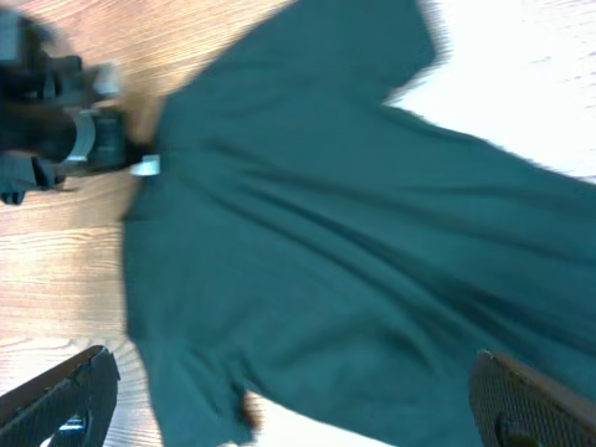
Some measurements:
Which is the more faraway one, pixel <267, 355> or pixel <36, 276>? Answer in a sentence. Pixel <36, 276> is the more distant one.
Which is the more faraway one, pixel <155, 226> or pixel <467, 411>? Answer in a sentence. Pixel <155, 226> is the more distant one.
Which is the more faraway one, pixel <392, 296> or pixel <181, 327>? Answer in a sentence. Pixel <181, 327> is the more distant one.
